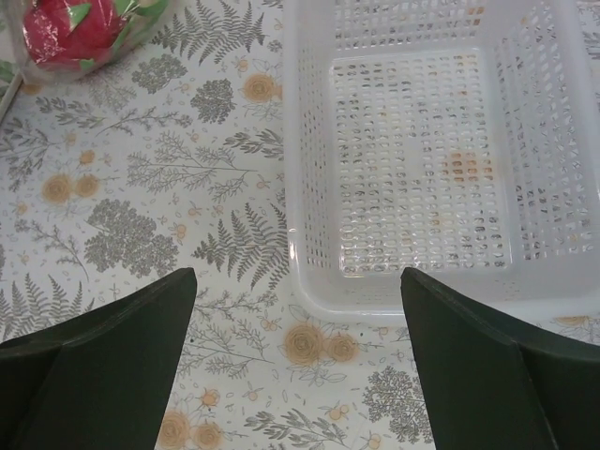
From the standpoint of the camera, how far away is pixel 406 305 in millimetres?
141

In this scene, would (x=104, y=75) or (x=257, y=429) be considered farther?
(x=104, y=75)

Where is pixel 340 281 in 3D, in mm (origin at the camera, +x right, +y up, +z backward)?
(45, -58, -407)

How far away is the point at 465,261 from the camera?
0.397 m

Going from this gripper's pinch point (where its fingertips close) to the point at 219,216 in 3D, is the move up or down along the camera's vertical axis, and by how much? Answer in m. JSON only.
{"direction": "up", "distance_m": 0.035}

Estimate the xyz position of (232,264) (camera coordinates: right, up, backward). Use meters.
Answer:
(-0.079, -0.041, -0.425)

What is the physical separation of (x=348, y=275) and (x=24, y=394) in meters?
0.363

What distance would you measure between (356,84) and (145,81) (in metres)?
0.276

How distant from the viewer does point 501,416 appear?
0.246ft

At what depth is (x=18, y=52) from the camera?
18.66 inches

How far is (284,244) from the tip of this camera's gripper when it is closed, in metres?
0.274

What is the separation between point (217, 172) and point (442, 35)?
0.326 meters

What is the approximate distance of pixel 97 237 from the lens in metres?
0.449

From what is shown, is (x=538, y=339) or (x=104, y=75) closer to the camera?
(x=538, y=339)

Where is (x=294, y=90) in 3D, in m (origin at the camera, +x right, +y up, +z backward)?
(-0.005, 0.130, -0.345)

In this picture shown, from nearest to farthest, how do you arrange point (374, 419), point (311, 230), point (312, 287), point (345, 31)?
1. point (312, 287)
2. point (311, 230)
3. point (374, 419)
4. point (345, 31)

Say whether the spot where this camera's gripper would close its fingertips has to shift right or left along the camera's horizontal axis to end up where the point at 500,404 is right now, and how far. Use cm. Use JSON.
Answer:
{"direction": "right", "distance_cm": 4.3}

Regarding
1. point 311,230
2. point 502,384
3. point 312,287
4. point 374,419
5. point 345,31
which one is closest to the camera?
point 502,384

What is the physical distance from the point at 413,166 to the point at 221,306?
10.70 inches

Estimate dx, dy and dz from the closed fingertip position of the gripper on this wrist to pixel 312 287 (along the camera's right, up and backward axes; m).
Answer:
(0.012, -0.031, -0.168)

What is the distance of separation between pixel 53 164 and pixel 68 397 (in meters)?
0.505

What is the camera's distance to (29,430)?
0.063 metres

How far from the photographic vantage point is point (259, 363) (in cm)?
40.1

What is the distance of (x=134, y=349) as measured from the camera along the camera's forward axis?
9.6cm

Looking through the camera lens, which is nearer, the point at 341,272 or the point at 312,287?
the point at 312,287

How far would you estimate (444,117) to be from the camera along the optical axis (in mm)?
432

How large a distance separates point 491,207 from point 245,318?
0.301m
